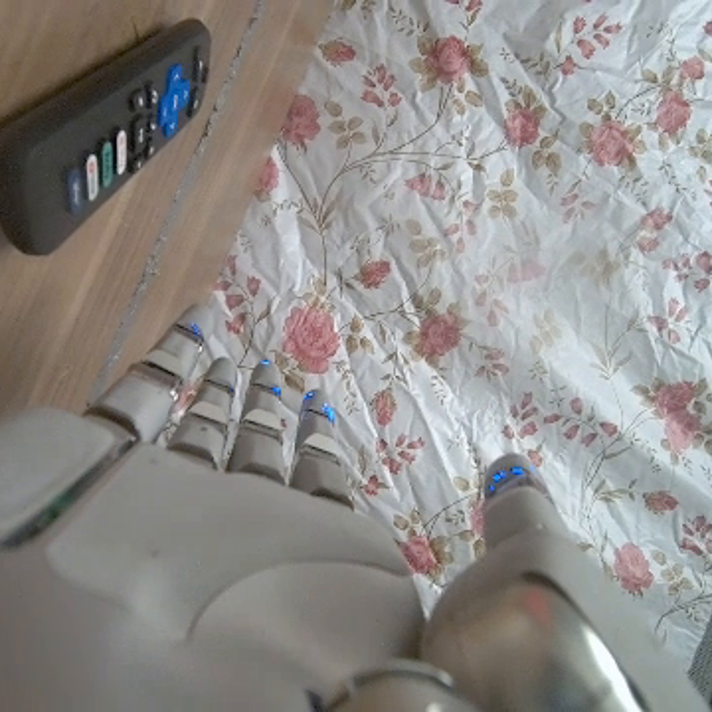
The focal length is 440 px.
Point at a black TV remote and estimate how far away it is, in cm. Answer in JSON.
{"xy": [70, 149], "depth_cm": 14.2}
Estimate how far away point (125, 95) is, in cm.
16.1
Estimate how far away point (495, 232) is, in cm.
59.3
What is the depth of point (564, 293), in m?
0.604
